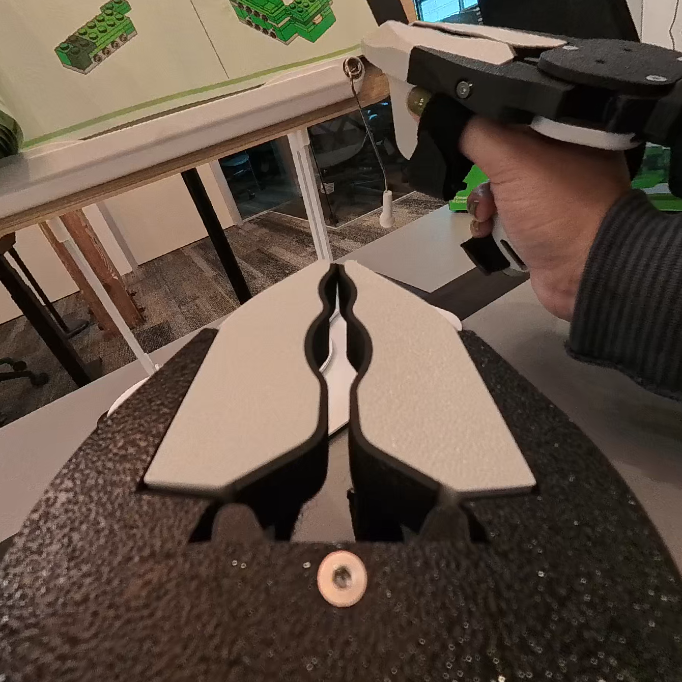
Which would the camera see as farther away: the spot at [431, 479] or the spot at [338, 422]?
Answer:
spot at [338, 422]
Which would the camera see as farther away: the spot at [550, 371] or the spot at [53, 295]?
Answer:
spot at [53, 295]
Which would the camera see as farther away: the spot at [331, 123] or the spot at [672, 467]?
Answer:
spot at [331, 123]
